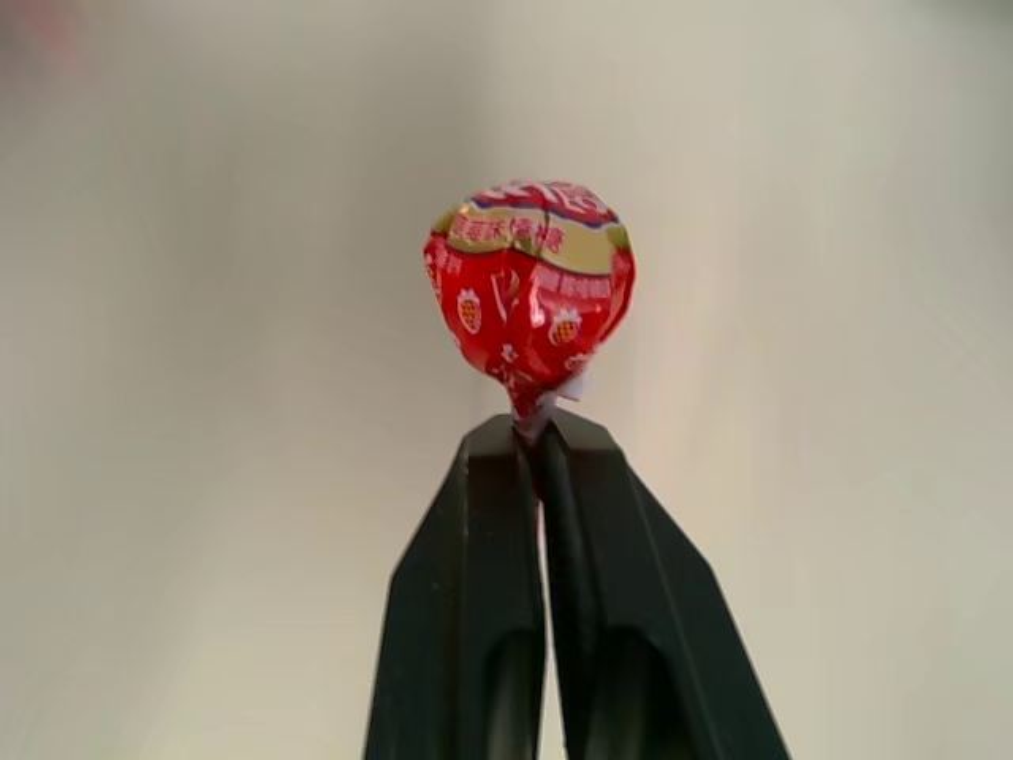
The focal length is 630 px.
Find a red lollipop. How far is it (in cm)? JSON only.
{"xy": [531, 277], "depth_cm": 8.1}
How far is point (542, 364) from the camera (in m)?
0.08
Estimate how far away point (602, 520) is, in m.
0.07
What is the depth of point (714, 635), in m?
0.06
